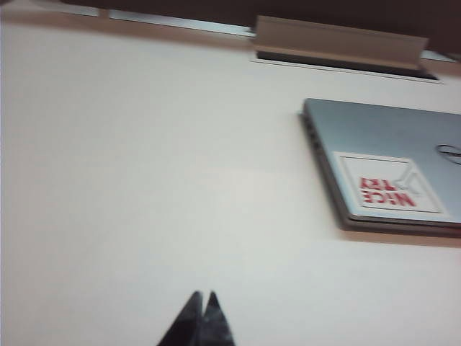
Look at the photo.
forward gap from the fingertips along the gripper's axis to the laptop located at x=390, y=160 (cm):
26.8
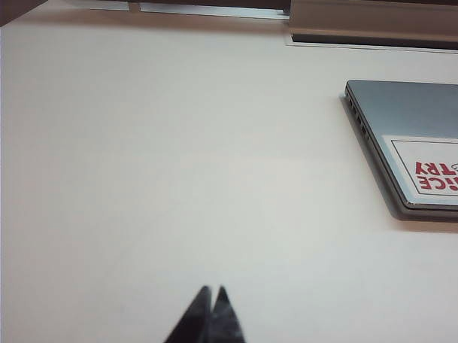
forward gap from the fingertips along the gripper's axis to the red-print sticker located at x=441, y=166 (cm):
21.5
